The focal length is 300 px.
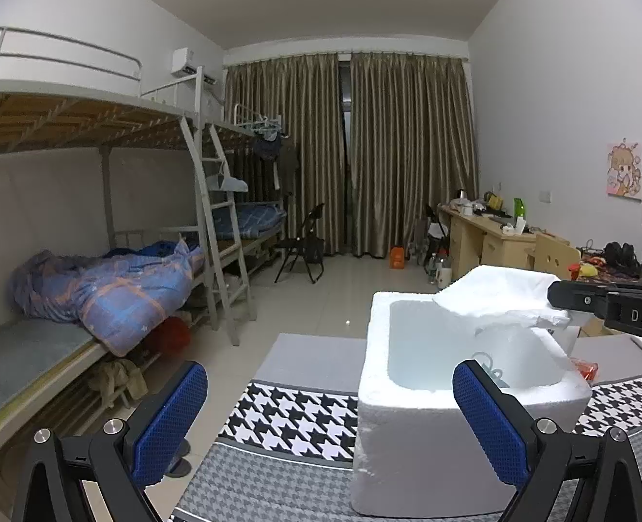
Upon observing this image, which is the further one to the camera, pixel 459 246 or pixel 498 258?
pixel 459 246

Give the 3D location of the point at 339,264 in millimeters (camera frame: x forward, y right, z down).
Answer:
(3556, 222, 47)

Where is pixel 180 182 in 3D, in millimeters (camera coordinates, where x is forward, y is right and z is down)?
(2992, -1568, -881)

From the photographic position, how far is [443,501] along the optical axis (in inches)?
6.90

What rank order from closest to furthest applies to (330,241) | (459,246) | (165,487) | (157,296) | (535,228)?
(165,487) < (157,296) < (535,228) < (459,246) < (330,241)

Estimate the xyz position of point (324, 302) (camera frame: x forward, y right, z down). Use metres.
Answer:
(2.509, 0.026, 0.348)

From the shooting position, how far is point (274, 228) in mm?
3438

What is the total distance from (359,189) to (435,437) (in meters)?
3.680

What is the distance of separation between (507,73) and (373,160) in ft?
6.497

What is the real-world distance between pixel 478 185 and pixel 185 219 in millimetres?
3564

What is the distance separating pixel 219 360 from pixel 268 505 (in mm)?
1616

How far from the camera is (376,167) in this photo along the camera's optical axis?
355.8 centimetres

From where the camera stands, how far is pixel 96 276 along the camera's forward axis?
110.9 centimetres

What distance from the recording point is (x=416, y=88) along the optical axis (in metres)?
3.207

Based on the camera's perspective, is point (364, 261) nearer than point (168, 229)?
No

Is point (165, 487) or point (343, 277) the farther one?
point (343, 277)

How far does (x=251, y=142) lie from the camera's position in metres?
2.862

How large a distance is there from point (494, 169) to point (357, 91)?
6.315 ft

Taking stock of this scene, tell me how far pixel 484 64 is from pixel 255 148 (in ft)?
9.395

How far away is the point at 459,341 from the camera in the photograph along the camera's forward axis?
29.6cm

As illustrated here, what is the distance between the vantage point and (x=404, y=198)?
3.611 metres

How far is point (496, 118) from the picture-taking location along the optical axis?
2561mm

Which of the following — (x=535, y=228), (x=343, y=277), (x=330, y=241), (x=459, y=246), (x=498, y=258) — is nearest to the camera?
(x=498, y=258)
